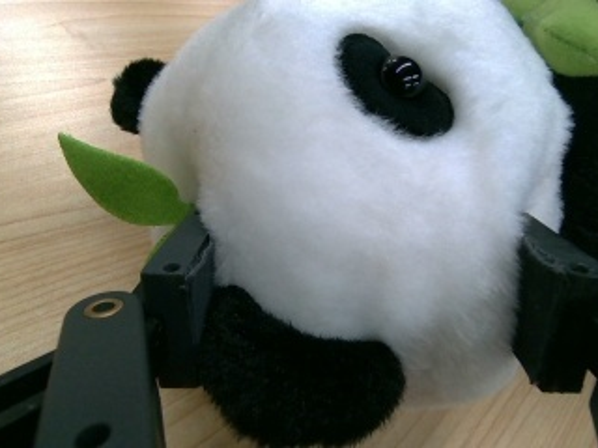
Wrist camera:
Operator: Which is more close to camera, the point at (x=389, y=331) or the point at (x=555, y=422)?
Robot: the point at (x=389, y=331)
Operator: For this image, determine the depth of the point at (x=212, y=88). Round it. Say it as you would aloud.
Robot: ten centimetres
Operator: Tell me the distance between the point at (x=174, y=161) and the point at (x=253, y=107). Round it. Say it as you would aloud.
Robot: two centimetres
